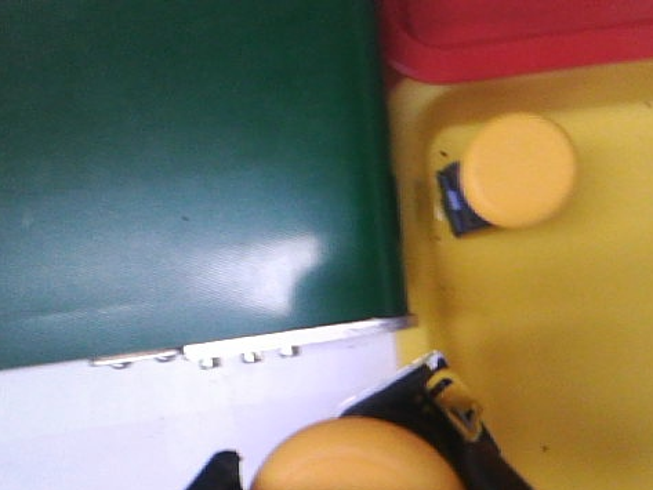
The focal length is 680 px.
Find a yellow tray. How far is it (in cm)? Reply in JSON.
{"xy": [620, 330], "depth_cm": 29.9}
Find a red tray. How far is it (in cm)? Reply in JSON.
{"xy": [436, 40], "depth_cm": 29.2}
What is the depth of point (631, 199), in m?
0.30
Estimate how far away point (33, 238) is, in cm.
23.3
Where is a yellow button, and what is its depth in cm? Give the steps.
Position in the image: (519, 162)
Edge pixels: (460, 170), (576, 170)
Apparent size = 576 - 460 = 116 px
True size ~ 3.7 cm
Depth = focal length * true size / apparent size = 680 * 3.7 / 116 = 21.7 cm
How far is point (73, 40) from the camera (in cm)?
23.0
